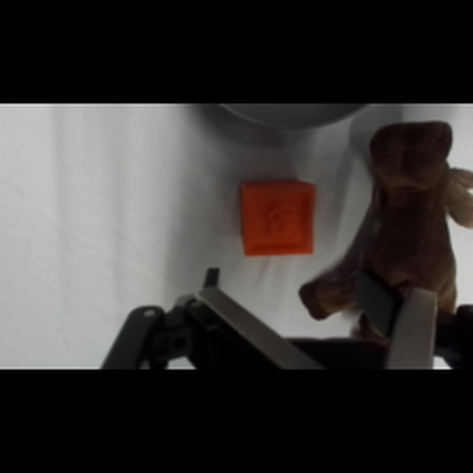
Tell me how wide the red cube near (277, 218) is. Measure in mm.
Approximately 55 millimetres.
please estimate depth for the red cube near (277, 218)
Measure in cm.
Approximately 19.5 centimetres.
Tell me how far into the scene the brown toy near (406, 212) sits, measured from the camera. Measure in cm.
Approximately 20.5 centimetres.
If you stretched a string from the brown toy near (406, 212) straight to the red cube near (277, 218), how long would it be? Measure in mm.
Approximately 105 millimetres.
